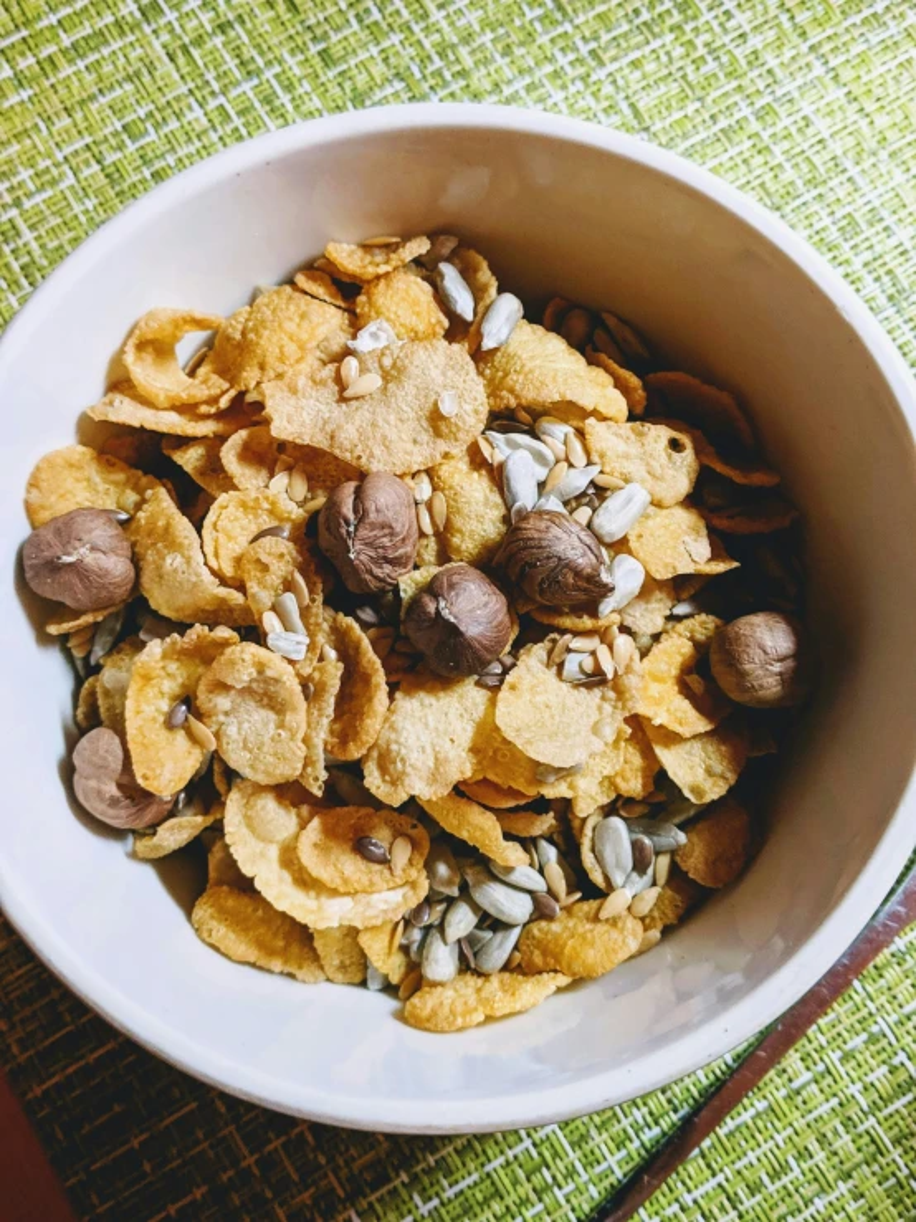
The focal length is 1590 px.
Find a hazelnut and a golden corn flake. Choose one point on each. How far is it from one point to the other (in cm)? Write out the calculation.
Hazelnut: at (369, 531), depth ~ 20.1 cm
Golden corn flake: at (384, 407), depth ~ 21.0 cm
Offset across the image ~ 1.7 cm
Depth offset = 21.0 - 20.1 = 0.9 cm
Total distance = sqrt(offset across the image**2 + depth offset**2) = sqrt(1.7**2 + 0.9**2) = 1.9 cm
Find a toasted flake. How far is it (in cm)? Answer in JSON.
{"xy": [159, 698], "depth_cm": 20.9}
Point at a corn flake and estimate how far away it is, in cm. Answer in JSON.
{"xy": [478, 999], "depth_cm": 20.9}
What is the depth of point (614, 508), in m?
0.212
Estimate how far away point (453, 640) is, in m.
0.200
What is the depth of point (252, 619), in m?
0.212
